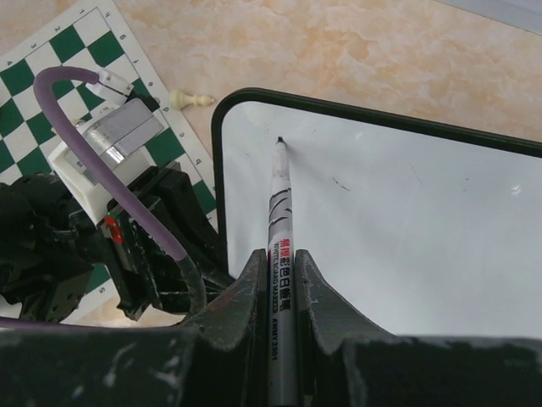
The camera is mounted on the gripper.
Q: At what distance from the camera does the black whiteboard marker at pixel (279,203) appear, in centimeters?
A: 15.1 cm
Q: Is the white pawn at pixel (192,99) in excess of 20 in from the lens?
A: no
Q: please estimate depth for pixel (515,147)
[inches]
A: 5.9 in
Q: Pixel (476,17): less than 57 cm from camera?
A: yes
